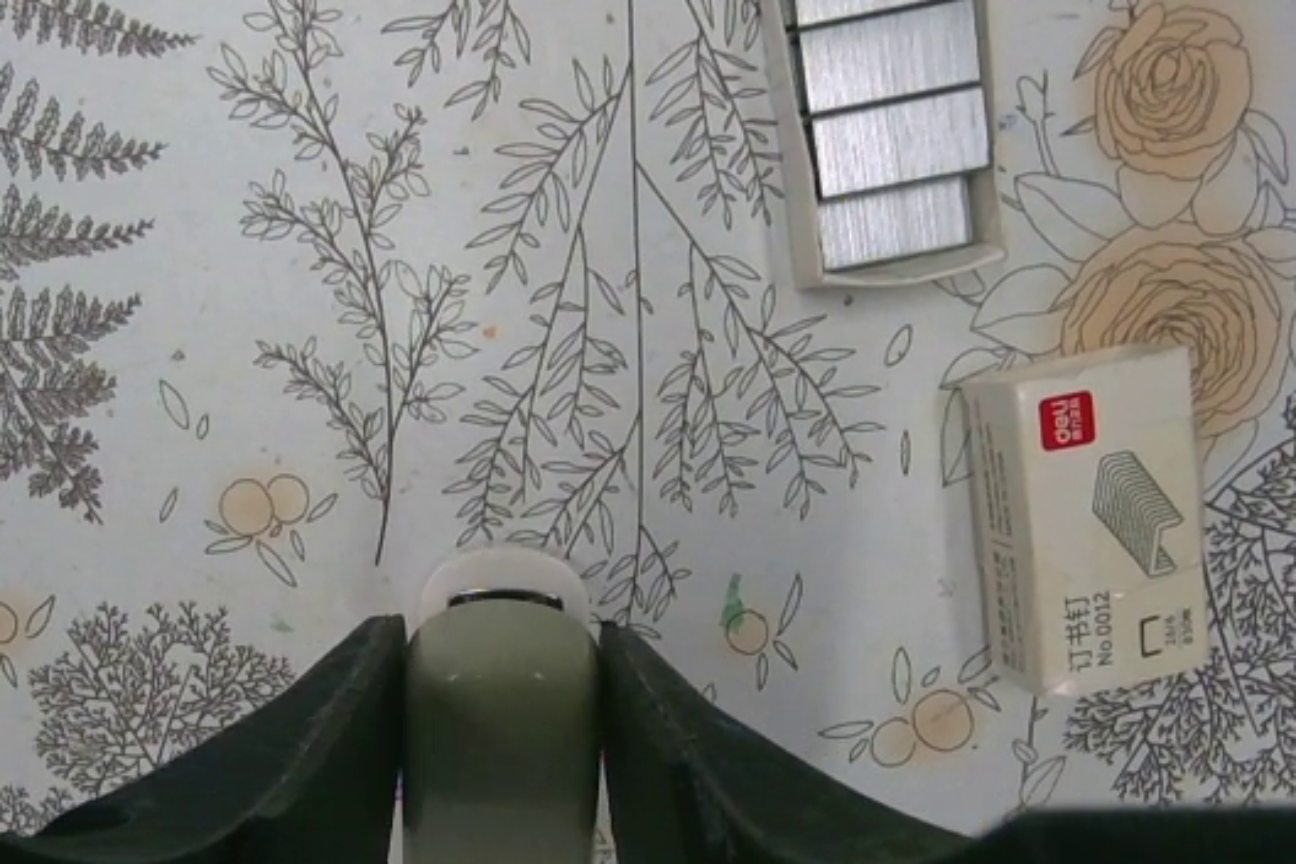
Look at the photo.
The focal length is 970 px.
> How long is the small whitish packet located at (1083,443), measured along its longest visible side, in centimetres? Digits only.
5.5
